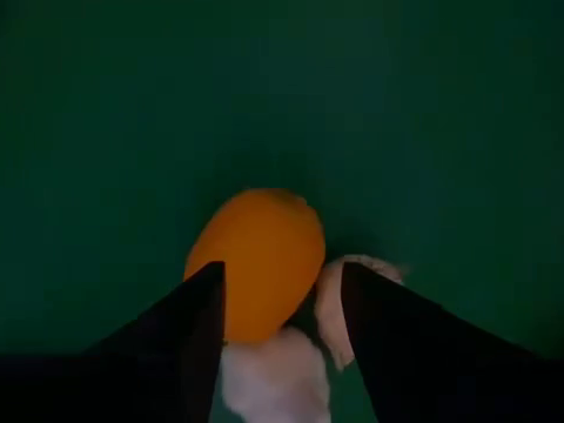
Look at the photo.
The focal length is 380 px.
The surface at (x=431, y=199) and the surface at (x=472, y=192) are 0.9 inches apart.
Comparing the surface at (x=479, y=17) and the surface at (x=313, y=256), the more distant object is the surface at (x=479, y=17).
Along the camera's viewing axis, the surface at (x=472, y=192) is 8.8 inches out.
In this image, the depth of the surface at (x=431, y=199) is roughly 8.8 inches.
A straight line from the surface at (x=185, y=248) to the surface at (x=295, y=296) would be 2.8 inches long.
